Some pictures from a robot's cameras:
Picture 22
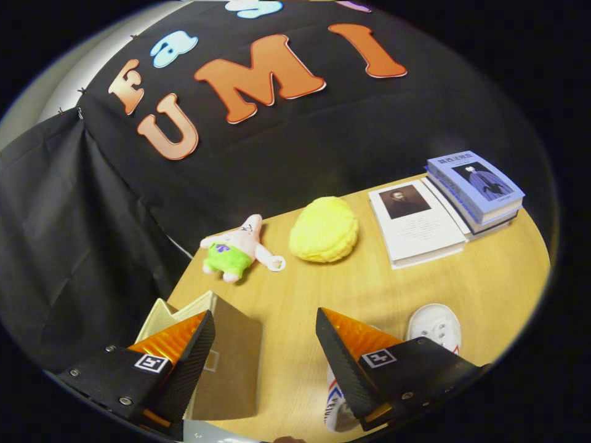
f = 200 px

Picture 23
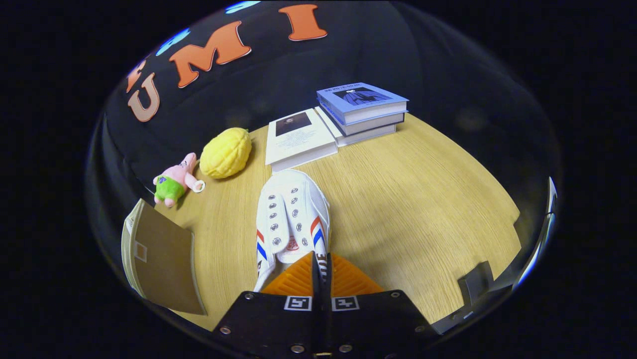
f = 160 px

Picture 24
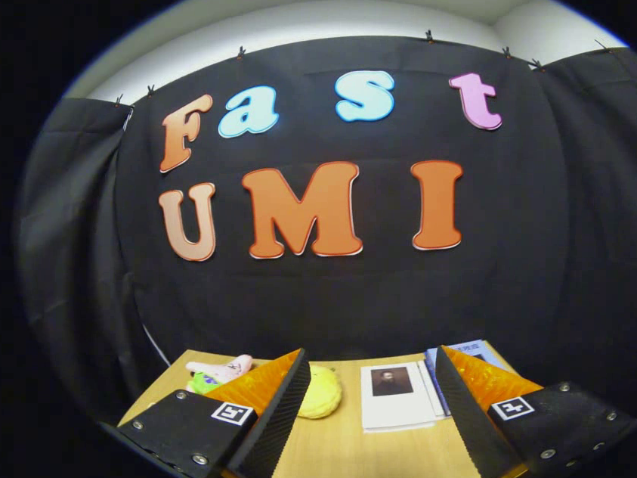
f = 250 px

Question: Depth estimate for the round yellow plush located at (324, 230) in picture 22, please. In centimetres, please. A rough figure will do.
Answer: 40 cm

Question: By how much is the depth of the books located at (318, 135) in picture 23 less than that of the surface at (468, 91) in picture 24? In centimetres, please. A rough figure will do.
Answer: 22 cm

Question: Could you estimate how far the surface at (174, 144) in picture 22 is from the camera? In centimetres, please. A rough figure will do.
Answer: 68 cm

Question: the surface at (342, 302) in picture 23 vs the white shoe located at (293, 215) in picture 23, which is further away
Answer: the white shoe located at (293, 215) in picture 23

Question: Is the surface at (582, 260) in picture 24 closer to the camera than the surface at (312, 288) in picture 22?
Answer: no

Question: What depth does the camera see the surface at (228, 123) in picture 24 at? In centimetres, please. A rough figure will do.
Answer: 78 cm

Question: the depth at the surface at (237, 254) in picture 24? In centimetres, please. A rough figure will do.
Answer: 82 cm

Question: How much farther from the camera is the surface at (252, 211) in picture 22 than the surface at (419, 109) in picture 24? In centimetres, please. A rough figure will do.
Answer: 21 cm

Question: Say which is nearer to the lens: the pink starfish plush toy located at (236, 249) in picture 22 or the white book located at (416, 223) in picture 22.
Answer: the white book

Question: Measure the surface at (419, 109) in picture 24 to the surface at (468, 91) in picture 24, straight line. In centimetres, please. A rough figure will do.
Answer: 22 cm

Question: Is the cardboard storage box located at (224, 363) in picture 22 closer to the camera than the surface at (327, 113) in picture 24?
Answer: yes

